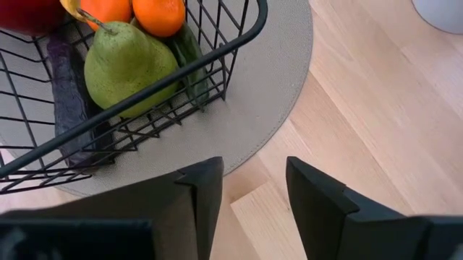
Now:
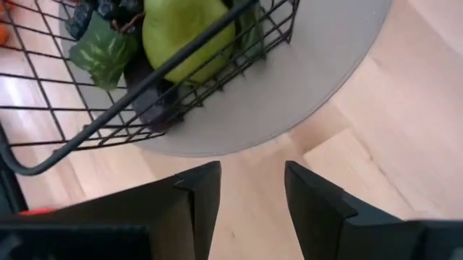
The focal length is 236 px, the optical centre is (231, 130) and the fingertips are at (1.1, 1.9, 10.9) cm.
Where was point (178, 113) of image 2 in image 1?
[109, 155]
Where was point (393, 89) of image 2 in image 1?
[306, 149]
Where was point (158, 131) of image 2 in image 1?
[84, 173]
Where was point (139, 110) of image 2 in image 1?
[66, 152]
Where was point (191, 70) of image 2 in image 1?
[133, 115]
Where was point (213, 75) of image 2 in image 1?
[152, 122]
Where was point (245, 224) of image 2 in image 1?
out of view
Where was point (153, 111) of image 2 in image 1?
[81, 154]
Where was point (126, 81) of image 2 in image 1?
[55, 117]
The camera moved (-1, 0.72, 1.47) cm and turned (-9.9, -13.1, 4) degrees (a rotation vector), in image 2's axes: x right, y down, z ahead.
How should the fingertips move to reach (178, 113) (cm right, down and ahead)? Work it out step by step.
Match in image 1: (109, 155)
Lens distortion: small
Corrected for the turn = (109, 155) rotated by (9.9, 13.1, -4) degrees = (172, 120)
Disparity in y = 120 - 113 = 7 px, too small to triangulate
Estimated depth: about 24.0 cm
Right of the camera = (x - centre x) * depth / focal length = (178 - 231) * 24.0 / 236 = -5.4 cm
Down from the camera = (y - centre y) * depth / focal length = (113 - 130) * 24.0 / 236 = -1.7 cm
Offset = (right, down, depth) - fingertips = (-5.4, -1.7, 24.0) - (1.1, 1.9, 10.9) = (-6.5, -3.6, 13.1) cm
If I closed now, would that point be between the fingertips? no
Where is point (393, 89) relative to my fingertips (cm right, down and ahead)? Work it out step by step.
Match in image 1: (306, 149)
Lens distortion: small, but the parallax is too slight for a reliable depth
Estimated depth: about 19.4 cm
Right of the camera: about 13.6 cm
Down from the camera: about -3.4 cm
Offset = (right, down, depth) - fingertips = (13.6, -3.4, 19.4) - (1.1, 1.9, 10.9) = (12.5, -5.3, 8.5) cm
If I closed now, would that point be between the fingertips? no
